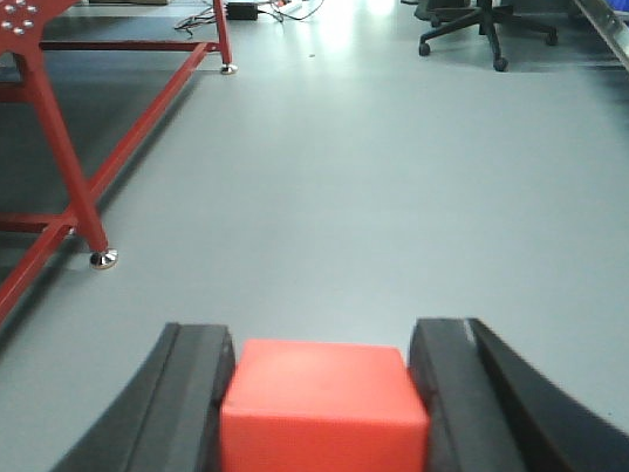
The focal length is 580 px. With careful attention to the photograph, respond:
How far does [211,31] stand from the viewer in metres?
3.091

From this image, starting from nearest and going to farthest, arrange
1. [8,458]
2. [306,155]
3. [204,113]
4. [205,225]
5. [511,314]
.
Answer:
[8,458] → [511,314] → [205,225] → [306,155] → [204,113]

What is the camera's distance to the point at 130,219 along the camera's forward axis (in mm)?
1824

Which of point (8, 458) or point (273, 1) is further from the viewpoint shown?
point (273, 1)

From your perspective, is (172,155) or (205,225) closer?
(205,225)

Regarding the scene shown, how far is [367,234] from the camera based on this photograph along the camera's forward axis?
1.699 meters

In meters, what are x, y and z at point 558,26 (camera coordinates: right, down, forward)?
(1.214, -1.048, 2.835)

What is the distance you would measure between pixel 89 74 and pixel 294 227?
1.598m

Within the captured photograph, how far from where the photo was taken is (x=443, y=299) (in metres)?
1.490

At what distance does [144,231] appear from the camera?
177.4cm

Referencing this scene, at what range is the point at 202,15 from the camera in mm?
3248

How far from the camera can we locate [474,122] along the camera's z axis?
2158 millimetres

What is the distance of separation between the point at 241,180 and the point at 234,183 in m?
0.026

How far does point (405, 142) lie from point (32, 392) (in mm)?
1404

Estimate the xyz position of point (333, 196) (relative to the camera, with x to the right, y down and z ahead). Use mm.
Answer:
(60, -130, 1852)

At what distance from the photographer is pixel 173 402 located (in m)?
0.091

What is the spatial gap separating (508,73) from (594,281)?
4.153 ft

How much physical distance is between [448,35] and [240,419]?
300.1 cm

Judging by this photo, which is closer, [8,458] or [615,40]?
[8,458]

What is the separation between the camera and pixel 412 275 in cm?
156.1

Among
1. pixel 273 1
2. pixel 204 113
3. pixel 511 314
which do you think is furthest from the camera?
pixel 273 1

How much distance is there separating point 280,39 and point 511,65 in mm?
1159

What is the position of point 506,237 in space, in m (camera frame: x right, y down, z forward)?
(0.548, 0.002, 1.655)
